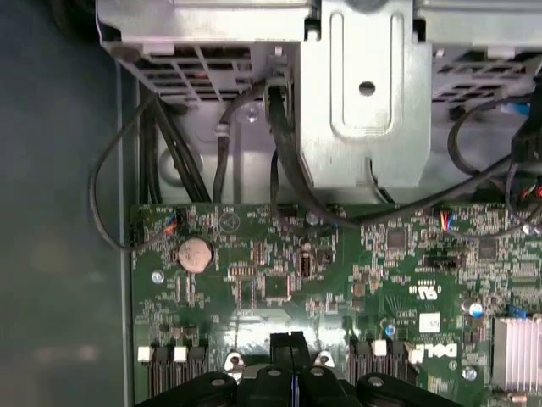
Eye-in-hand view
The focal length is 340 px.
The surface at (17, 248): more than 60 mm from the lens or not?

yes

camera to the surface at (352, 223) distance pls
Roughly is fine.

183 mm

Which is the more distant of the metal drive cage at pixel (364, 102) and the surface at (508, 283)?

the surface at (508, 283)

Estimate the distance between the camera and the surface at (147, 27). Roughly is fine.

121 mm

